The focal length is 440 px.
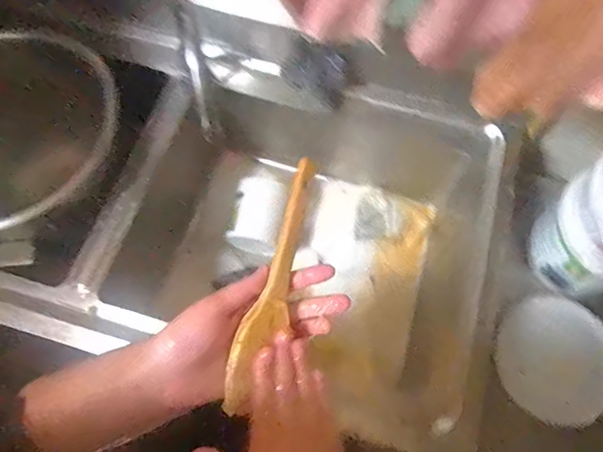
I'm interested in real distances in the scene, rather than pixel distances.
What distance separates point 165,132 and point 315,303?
49.5 cm

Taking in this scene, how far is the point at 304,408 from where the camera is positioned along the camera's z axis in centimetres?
35.3

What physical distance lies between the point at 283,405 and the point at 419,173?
633 mm

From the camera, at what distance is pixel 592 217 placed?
616 millimetres

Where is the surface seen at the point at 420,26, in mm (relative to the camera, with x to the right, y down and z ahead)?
(73, -121, 263)

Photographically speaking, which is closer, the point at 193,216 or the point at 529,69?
the point at 529,69

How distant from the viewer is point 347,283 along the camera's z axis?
0.87 m

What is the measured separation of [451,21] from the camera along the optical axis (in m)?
0.26

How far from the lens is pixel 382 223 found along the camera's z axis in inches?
36.24

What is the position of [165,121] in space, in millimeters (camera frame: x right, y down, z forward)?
(-225, -174, 744)

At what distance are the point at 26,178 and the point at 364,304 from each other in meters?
0.62

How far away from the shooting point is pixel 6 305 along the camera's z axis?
0.68 meters

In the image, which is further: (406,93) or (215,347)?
(406,93)

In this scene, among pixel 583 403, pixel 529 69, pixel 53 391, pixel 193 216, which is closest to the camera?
pixel 529 69

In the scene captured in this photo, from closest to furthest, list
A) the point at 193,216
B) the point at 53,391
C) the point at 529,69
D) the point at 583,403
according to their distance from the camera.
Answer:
the point at 529,69, the point at 53,391, the point at 583,403, the point at 193,216

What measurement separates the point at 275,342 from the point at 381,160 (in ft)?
2.07

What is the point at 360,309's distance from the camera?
854mm

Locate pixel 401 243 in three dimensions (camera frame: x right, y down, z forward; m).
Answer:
(0.206, 0.036, 0.890)

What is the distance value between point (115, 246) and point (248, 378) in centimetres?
43.8

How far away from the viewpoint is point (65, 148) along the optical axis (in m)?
0.74

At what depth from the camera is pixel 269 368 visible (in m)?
0.35

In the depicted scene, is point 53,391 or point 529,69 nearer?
point 529,69

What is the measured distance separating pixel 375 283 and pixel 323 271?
523mm
